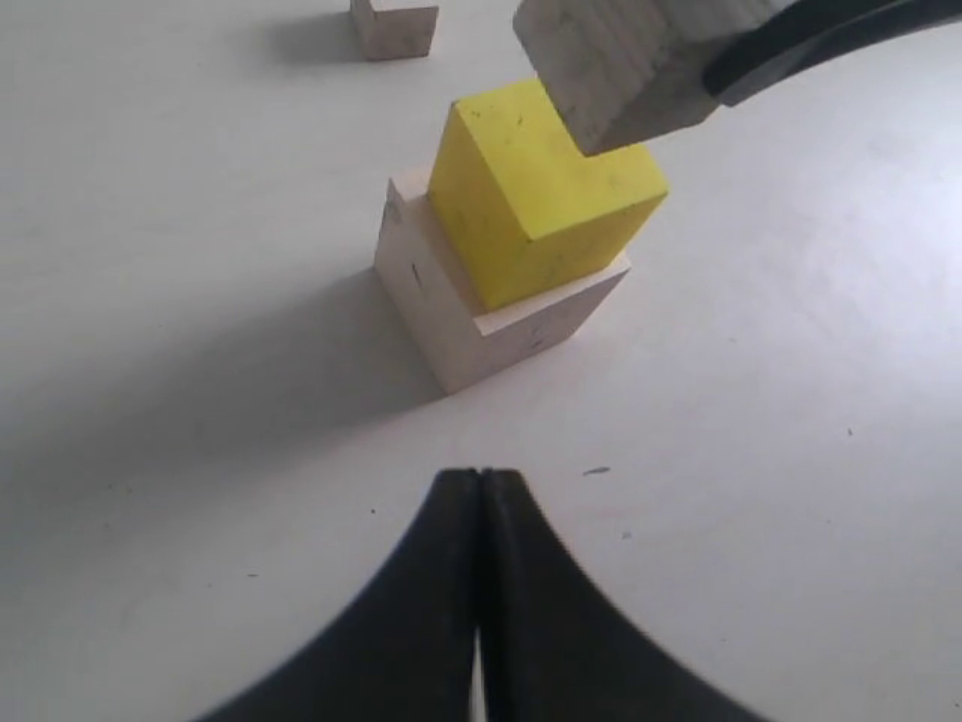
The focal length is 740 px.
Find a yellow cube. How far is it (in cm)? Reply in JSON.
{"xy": [535, 214], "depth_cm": 24.9}
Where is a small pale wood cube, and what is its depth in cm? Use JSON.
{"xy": [396, 29], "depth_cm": 41.8}
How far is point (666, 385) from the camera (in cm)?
39.1
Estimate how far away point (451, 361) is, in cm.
33.6
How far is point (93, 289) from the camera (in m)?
0.347
